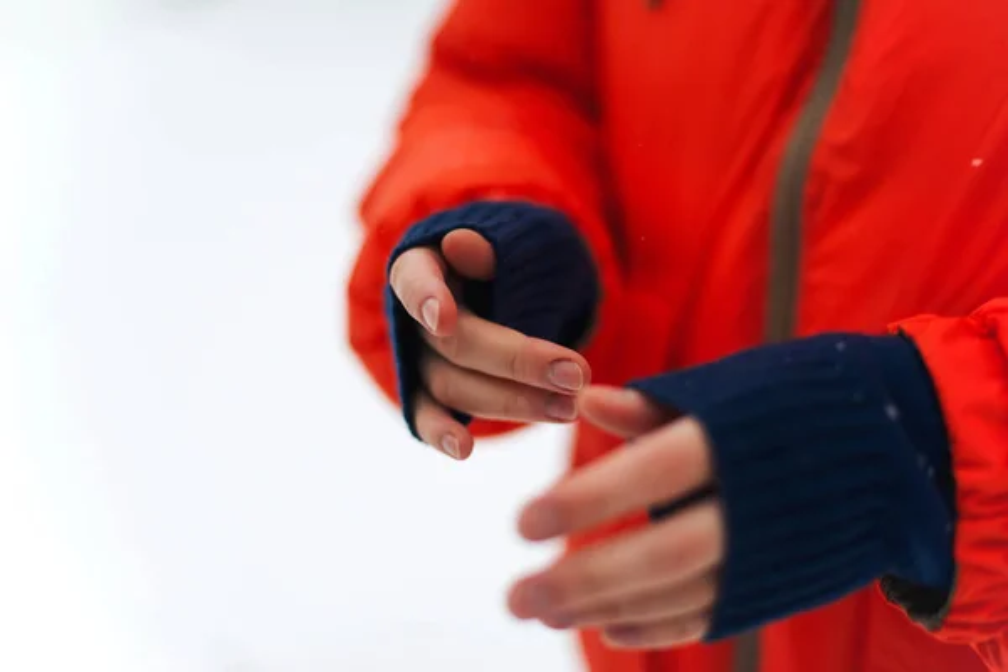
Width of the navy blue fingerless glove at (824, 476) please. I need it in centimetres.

9.2

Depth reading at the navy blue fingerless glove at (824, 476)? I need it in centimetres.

44.1

